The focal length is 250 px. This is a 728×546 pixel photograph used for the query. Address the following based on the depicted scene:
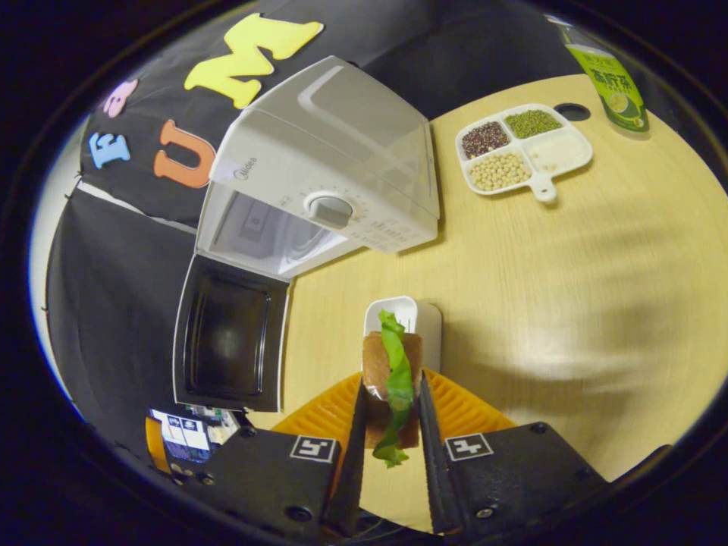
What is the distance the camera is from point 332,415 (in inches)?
3.57

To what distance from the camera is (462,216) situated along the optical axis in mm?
263

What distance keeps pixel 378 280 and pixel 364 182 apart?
178 millimetres

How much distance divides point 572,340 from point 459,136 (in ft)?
1.092

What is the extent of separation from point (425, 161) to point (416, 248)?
0.428 feet

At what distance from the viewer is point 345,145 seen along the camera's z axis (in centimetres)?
17.8

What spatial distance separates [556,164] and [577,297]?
6.33 inches

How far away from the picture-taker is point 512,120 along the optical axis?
218 mm

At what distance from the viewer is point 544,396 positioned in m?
0.130

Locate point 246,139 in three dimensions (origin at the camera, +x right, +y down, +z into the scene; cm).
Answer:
(-8.5, -10.6, 13.2)

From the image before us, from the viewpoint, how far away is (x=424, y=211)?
23.9cm

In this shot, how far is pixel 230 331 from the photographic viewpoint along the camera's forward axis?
43.8 centimetres

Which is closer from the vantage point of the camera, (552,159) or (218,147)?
(552,159)

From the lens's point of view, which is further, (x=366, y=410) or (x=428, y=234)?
(x=428, y=234)

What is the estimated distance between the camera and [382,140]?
0.217 meters

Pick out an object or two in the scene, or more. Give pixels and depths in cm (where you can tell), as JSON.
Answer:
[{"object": "food", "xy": [393, 379], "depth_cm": 11.8}, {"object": "green bottle", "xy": [613, 79]}, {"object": "small white dish", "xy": [404, 315]}]

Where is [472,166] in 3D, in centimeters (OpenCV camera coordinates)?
(13.3, -15.4, 25.7)

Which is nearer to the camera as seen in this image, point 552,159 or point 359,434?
point 359,434
